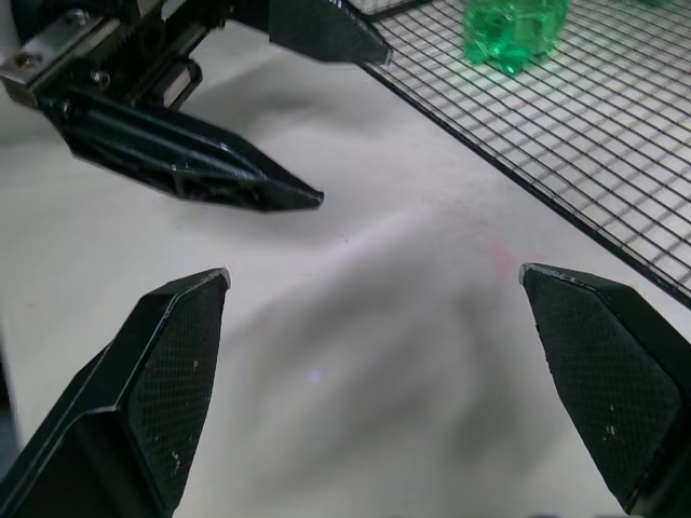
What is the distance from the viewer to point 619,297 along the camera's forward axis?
74 millimetres

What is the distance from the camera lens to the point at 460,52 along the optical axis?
0.944 feet

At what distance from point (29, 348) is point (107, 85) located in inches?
4.21

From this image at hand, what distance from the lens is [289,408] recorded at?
0.14 metres

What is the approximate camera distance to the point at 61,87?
0.11m

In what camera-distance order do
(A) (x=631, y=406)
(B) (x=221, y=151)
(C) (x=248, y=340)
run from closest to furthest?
1. (A) (x=631, y=406)
2. (B) (x=221, y=151)
3. (C) (x=248, y=340)

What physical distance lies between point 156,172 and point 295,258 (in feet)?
0.25

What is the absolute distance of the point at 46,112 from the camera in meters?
0.11

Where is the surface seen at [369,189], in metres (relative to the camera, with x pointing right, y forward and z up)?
(0.015, 0.207, 0.033)

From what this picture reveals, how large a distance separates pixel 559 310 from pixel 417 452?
0.223 feet

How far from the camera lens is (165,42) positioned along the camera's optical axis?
0.14 meters

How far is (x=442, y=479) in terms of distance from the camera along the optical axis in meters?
0.12

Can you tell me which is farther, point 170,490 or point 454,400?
point 454,400

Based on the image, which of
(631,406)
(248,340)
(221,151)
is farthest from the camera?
(248,340)

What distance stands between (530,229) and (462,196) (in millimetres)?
34

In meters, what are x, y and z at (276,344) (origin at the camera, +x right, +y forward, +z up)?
(-0.023, 0.155, -0.031)

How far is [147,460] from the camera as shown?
0.06 metres

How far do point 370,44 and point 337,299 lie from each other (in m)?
0.10

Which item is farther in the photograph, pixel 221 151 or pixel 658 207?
pixel 658 207

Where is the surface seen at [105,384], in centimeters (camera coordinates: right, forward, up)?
(-3.3, 6.0, -1.8)

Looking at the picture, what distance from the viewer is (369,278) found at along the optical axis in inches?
6.81

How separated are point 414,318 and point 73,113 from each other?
4.93 inches

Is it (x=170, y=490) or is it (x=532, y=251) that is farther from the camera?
(x=532, y=251)
